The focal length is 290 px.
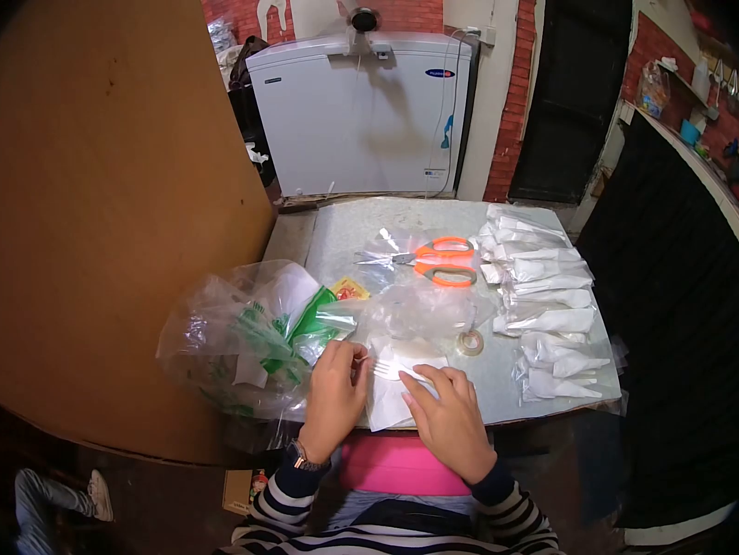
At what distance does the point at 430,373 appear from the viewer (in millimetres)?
322

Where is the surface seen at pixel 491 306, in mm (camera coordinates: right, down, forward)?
(190, 45, 412)

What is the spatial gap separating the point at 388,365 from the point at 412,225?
27.6cm

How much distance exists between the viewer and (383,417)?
12.58 inches

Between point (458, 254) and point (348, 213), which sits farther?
point (348, 213)

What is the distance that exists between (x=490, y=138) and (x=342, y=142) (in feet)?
2.180

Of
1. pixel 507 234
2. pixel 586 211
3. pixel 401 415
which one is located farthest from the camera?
pixel 586 211

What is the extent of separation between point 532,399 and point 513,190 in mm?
1063

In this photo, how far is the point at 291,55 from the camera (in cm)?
81.6

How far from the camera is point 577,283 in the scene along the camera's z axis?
357 millimetres

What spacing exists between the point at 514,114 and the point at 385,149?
640 mm

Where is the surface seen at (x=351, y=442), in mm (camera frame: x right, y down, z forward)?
(-27, 271, 409)

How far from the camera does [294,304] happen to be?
37.7 centimetres

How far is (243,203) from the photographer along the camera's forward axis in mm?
439

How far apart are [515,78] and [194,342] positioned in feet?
3.537

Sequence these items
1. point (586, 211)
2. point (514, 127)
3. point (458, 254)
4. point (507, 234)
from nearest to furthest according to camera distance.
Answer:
1. point (507, 234)
2. point (458, 254)
3. point (514, 127)
4. point (586, 211)

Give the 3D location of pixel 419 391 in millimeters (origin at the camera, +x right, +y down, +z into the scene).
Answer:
(60, 134, 313)

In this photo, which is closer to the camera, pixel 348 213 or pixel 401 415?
pixel 401 415

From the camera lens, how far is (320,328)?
388 millimetres

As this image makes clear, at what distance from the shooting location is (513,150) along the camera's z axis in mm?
922

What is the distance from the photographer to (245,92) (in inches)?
38.71

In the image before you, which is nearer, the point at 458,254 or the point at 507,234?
the point at 507,234

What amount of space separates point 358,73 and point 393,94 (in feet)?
0.576
